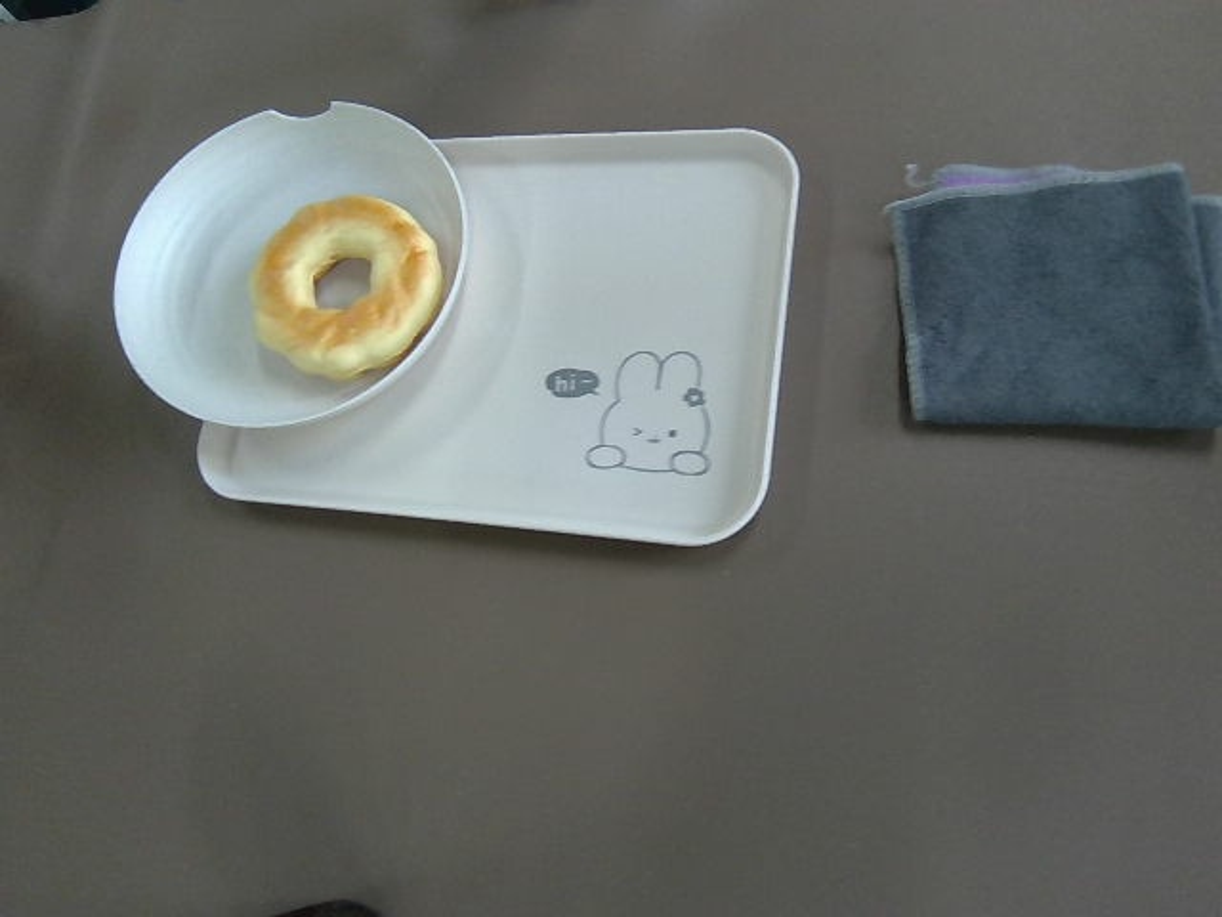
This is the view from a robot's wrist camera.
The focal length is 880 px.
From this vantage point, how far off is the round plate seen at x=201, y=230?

512 millimeters from the camera.

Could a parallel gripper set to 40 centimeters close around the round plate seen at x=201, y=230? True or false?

true

